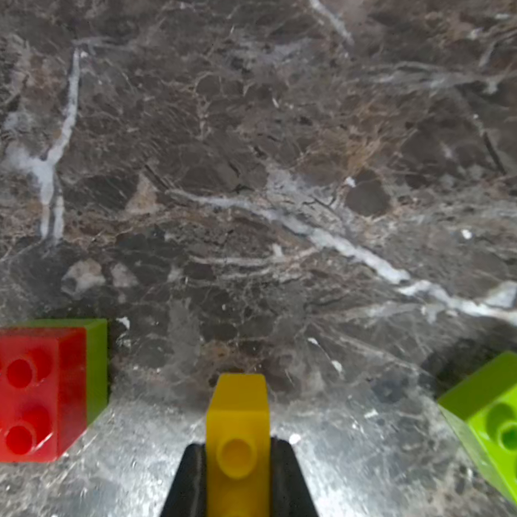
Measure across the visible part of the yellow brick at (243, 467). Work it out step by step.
Actual size ≈ 1.4 cm
Edge pixels: (206, 467), (270, 467)
Size in the image = 270 - 206 = 64 px
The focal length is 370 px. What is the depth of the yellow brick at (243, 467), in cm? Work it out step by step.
Distance = focal length * actual size / size in the image = 370 * 1.4 / 64 = 8.1 cm
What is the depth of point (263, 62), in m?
0.143
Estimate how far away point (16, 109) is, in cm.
14.6
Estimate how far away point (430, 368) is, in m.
0.136
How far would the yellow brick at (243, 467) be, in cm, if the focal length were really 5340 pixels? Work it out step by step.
Distance = focal length * actual size / size in the image = 5340 * 1.4 / 64 = 116.8 cm
